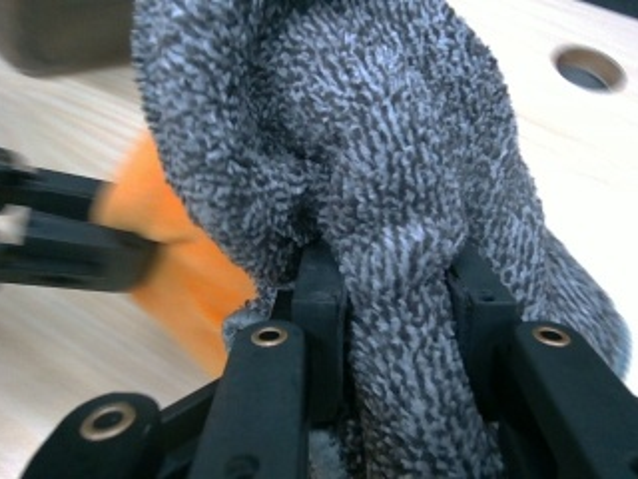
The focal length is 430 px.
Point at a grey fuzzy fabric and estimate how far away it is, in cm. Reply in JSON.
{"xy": [327, 104], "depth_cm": 7.7}
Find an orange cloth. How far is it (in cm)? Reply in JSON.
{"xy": [196, 288], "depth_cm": 11.9}
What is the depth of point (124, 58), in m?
0.269
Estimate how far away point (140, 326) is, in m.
0.192
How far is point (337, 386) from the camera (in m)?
0.073
